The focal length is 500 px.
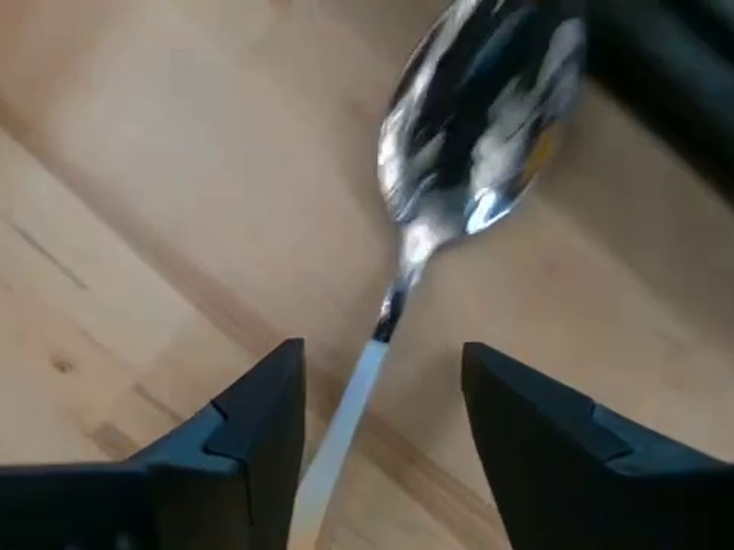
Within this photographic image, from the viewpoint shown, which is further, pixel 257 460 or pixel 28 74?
pixel 28 74

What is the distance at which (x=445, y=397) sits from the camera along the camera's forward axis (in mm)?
116

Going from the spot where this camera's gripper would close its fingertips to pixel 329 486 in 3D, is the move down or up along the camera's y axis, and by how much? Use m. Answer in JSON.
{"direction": "down", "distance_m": 0.032}

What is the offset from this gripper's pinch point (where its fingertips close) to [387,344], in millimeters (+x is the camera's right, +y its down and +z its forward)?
(-2, -2, 6)

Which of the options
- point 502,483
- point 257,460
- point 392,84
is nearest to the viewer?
point 257,460

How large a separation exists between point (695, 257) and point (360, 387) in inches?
3.17

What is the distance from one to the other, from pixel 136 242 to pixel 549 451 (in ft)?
0.325

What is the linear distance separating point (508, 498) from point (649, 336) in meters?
0.055

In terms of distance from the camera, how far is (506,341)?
11.5cm

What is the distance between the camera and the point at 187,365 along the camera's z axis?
0.118m

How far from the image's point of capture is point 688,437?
4.51 inches

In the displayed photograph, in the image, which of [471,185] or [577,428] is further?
[471,185]

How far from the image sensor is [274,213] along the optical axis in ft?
0.377

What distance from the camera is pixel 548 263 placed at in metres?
0.113

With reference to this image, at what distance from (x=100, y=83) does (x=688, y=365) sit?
0.151 metres

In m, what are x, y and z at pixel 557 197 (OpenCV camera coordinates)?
(0.043, -0.017, 0.112)

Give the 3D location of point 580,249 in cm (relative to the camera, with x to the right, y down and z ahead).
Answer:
(4.8, -0.6, 11.3)

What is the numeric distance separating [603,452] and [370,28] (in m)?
0.096

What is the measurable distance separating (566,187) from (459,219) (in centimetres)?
2.7

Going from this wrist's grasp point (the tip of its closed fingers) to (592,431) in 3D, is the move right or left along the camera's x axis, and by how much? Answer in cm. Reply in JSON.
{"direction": "right", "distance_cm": 2.3}

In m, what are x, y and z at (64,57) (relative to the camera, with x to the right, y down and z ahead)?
(-0.072, -0.052, 0.114)

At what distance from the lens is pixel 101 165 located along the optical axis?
11.6 centimetres

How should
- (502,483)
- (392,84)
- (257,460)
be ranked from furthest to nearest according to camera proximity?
1. (392,84)
2. (502,483)
3. (257,460)

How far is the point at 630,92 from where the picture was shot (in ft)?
0.346

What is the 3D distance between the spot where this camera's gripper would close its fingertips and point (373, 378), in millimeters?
10

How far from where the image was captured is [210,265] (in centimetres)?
11.6
